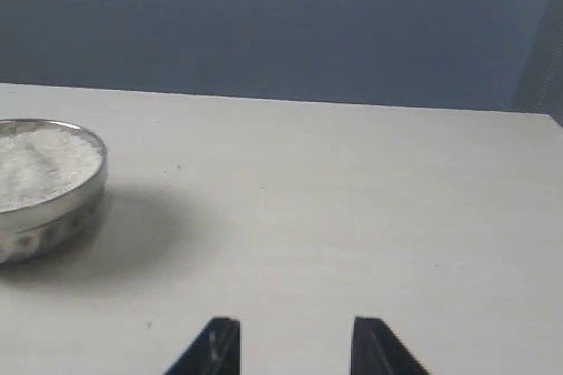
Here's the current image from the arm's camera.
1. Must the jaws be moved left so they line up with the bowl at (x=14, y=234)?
Yes.
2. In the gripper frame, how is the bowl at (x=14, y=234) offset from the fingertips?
Left: 17.9 centimetres; down: 6.6 centimetres; forward: 22.4 centimetres.
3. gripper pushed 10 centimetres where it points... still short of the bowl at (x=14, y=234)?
Yes.
